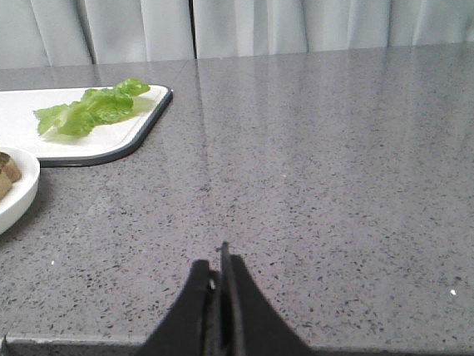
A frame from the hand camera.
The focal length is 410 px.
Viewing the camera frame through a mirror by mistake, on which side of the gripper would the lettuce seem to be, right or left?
right
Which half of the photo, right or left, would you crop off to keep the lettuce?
right
